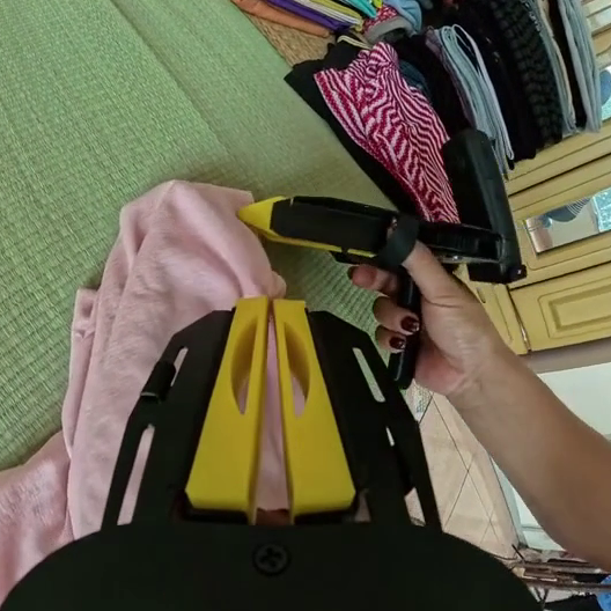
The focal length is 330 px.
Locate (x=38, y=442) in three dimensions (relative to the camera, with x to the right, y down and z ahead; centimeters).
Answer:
(-13.8, 7.2, 12.5)

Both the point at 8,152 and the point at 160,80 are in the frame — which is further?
the point at 160,80

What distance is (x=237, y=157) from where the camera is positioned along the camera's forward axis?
258mm

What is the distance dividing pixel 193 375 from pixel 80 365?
10.6 centimetres

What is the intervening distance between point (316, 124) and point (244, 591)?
405 mm

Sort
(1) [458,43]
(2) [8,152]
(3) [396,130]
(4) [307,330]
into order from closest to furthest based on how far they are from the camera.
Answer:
(4) [307,330] → (2) [8,152] → (3) [396,130] → (1) [458,43]

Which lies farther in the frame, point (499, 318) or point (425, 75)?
point (499, 318)

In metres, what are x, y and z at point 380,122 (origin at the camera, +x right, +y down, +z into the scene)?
(0.099, -0.233, 0.377)

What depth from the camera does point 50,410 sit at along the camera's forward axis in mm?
133

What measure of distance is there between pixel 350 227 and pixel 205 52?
0.27 m

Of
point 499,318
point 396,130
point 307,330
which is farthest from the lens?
point 499,318

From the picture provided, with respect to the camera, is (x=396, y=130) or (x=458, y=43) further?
(x=458, y=43)

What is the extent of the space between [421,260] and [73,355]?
197mm

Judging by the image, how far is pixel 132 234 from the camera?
0.17 m

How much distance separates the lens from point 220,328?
0.10m

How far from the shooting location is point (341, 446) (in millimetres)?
73

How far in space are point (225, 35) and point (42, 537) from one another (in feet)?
1.59

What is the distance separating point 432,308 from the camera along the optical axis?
189 mm

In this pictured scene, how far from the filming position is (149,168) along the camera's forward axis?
204 mm

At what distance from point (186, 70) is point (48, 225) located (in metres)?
0.20

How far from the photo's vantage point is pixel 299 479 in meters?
0.07

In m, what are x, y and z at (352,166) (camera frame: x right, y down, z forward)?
(0.058, -0.166, 0.370)

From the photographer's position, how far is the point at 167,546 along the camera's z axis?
0.04 metres
